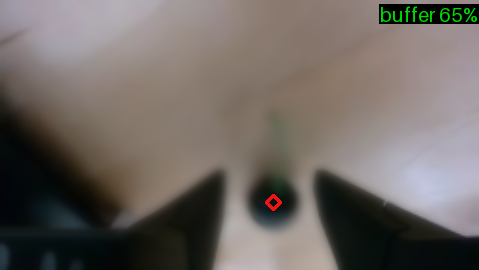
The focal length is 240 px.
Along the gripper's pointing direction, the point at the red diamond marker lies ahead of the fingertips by 0.5 centimetres.
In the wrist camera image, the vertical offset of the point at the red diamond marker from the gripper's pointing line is 1.5 centimetres down.
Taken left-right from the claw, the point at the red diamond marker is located 0.6 centimetres to the right.
